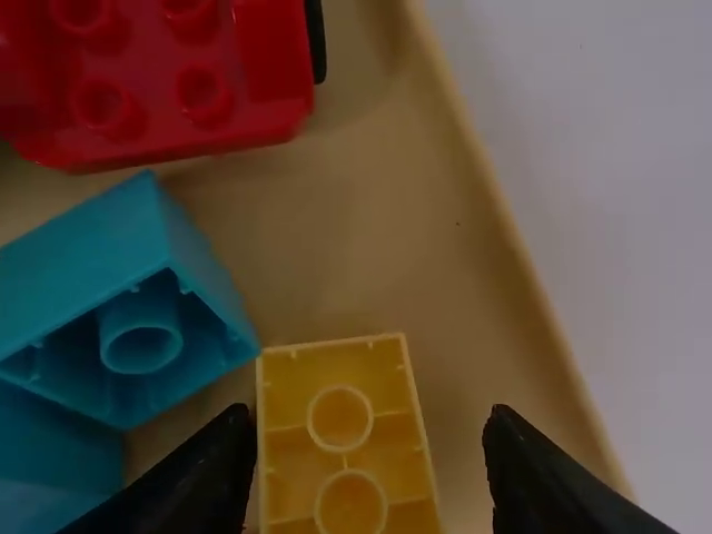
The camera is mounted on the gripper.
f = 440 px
Question: With pixel x growing to the right, is the gripper's x-coordinate larger or smaller than the teal brick at (96, 260)'s in the camera image?
Answer: larger

Question: After turning the picture upside down, would the teal brick at (96, 260) end up nearer the bottom edge than the yellow brick at (342, 414)?
Answer: yes

Question: In a Ken Burns effect going from the teal brick at (96, 260) to the yellow brick at (342, 414), does the view drift left or right?
Answer: right

Question: Sorting by position in the frame with the lowest in the image listed first, which of the teal brick at (96, 260) or the yellow brick at (342, 414) comes first?
Answer: the yellow brick

